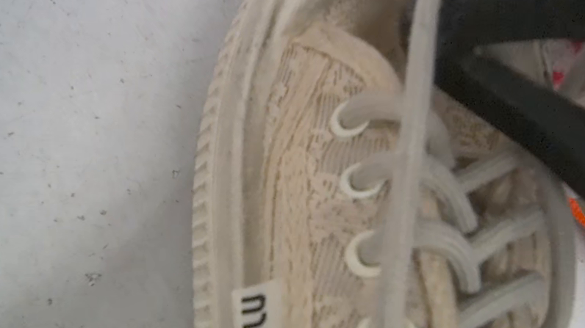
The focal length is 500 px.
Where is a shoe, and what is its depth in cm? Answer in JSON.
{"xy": [385, 233], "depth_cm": 8.6}
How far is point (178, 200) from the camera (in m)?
0.152
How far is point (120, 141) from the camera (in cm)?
15.0
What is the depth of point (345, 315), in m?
0.083
